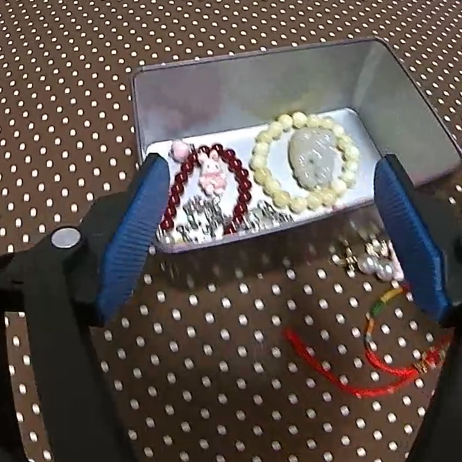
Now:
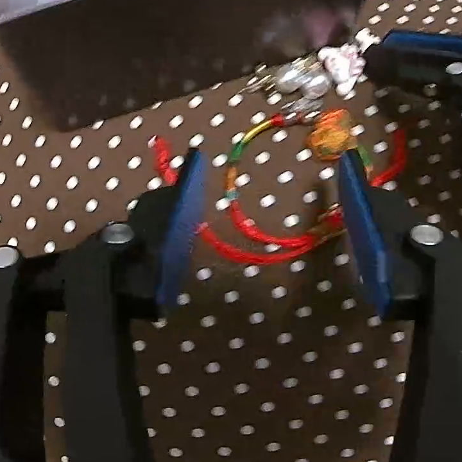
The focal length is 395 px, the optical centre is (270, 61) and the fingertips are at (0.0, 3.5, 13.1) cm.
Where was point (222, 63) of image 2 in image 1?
[314, 246]
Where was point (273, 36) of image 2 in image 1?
[353, 224]
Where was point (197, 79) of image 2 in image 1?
[293, 258]
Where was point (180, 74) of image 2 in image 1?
[280, 253]
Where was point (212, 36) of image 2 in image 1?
[307, 227]
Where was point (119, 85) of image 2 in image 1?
[228, 260]
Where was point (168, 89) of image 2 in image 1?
[270, 264]
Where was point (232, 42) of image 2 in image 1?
[323, 230]
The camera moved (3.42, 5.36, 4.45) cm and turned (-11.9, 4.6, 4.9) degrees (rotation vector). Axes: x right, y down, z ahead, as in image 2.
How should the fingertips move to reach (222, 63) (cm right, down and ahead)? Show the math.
Same point in image 1: (314, 246)
Lens distortion: too large to triangulate
Depth ≈ 15.4 cm
Right of the camera = (x - centre x) × depth / focal length = (222 - 270) × 15.4 / 395 = -1.9 cm
Down from the camera = (y - centre y) × depth / focal length = (63 - 61) × 15.4 / 395 = 0.1 cm
From the fingertips = (right, down, depth) - fingertips = (-1.9, 0.1, 15.4) - (0.0, 3.5, 13.1) = (-1.9, -3.4, 2.3) cm
Between the fingers? no
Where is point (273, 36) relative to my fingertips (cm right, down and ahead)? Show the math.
Same point in image 1: (353, 224)
Lens distortion: too large to triangulate
Depth ≈ 15.4 cm
Right of the camera = (x - centre x) × depth / focal length = (273 - 270) × 15.4 / 395 = 0.1 cm
Down from the camera = (y - centre y) × depth / focal length = (36 - 61) × 15.4 / 395 = -1.0 cm
From the fingertips = (right, down, depth) - fingertips = (0.1, -1.0, 15.4) - (0.0, 3.5, 13.1) = (0.1, -4.5, 2.3) cm
Between the fingers? no
